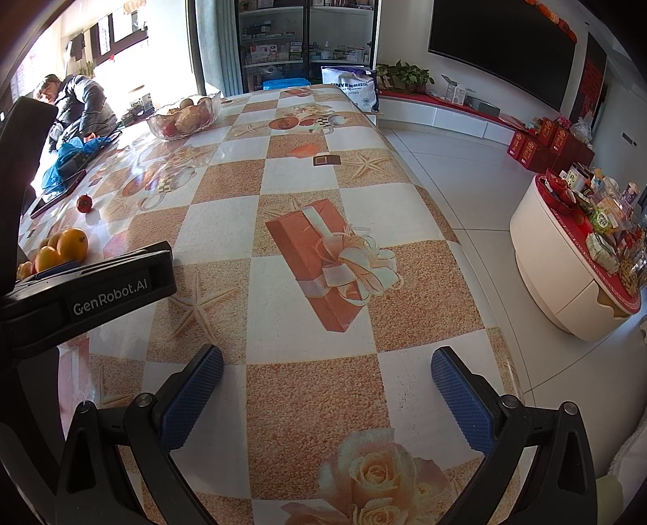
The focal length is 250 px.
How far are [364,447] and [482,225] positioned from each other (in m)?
1.201

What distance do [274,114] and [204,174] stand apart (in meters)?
0.178

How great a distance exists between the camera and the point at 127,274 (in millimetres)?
78

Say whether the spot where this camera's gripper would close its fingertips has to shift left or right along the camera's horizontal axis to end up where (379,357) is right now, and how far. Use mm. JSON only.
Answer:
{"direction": "right", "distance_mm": 24}

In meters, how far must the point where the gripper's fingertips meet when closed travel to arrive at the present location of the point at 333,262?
0.047

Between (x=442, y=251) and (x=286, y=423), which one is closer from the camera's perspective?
(x=286, y=423)

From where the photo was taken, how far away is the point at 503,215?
1058mm

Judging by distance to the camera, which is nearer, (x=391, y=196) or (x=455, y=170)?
(x=391, y=196)

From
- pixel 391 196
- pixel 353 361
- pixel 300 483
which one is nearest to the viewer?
pixel 300 483

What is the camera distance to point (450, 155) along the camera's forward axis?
140.5 cm

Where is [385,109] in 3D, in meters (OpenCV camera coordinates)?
(0.433, -1.207, 1.476)

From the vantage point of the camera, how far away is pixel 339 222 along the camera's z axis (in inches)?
6.46

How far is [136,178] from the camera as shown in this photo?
0.219 m

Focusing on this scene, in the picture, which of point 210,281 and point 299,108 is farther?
point 299,108

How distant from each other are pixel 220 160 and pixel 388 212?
181mm

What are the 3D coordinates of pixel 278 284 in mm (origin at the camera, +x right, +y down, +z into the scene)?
(-26, 5, 136)

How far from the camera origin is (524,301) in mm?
753

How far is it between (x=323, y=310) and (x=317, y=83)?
1.714 metres

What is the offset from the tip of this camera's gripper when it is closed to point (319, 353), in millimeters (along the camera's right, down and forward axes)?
(-4, 0, -16)

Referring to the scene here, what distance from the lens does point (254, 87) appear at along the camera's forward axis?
1326 mm

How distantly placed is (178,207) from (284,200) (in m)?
0.093

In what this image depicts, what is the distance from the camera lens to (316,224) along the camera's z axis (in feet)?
0.536

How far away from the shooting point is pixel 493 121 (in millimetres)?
1490

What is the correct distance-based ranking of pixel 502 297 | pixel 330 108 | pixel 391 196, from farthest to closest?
pixel 502 297, pixel 330 108, pixel 391 196

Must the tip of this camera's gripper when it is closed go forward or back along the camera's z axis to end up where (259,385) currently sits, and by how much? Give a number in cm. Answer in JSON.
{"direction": "back", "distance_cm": 2.5}

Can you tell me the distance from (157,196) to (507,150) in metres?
2.686

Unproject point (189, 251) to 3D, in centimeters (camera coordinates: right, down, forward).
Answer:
(-9.2, -1.7, 15.1)
